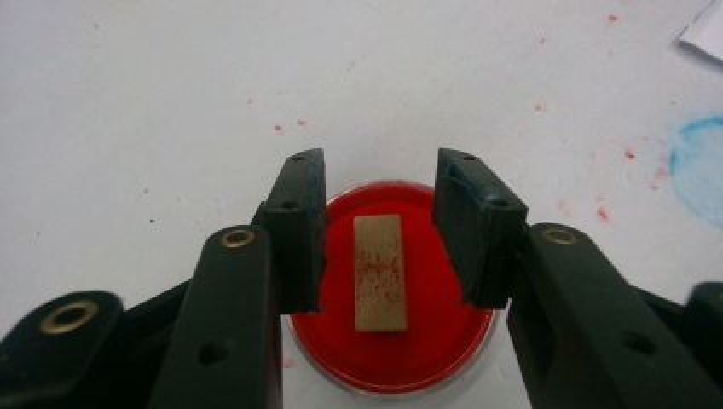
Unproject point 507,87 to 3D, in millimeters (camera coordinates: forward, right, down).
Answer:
(171, 67, -54)

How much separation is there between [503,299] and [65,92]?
0.824ft

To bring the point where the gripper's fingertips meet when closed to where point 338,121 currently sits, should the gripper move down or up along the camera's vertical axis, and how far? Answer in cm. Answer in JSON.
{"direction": "up", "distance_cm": 3.5}

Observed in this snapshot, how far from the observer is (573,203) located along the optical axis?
0.489 ft

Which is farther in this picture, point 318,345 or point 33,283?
point 33,283

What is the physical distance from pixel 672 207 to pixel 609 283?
11.3 cm

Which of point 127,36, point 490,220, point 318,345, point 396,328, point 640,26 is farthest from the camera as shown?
point 127,36

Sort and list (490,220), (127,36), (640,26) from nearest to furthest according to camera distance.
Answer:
(490,220) → (640,26) → (127,36)

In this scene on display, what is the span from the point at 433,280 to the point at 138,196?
0.145 metres

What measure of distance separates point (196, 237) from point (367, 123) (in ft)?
0.309

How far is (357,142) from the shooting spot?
0.172 metres

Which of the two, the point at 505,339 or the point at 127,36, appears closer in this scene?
the point at 505,339

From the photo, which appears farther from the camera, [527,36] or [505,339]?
[527,36]

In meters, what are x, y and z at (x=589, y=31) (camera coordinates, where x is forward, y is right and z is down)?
(0.174, 0.108, -0.082)

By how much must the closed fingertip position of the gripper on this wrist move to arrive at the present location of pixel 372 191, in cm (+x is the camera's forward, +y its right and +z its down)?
(3.9, 0.0, -0.1)

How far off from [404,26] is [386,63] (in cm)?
2.5

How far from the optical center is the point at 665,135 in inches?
6.02

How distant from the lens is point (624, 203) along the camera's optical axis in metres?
0.146

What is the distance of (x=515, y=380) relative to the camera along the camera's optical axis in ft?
0.429

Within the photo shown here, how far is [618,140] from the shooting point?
0.155m

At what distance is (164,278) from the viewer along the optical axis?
162 millimetres

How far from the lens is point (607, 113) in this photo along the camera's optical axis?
0.160 metres

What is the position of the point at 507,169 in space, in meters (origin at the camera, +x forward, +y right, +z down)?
(0.158, 0.062, -0.015)

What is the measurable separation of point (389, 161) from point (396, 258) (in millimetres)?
64

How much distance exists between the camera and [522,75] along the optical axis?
0.563 feet

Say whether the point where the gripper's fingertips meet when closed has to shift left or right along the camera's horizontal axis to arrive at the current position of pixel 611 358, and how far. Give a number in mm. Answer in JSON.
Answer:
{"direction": "right", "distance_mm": 29}

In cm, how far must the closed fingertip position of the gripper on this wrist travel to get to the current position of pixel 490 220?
3.7
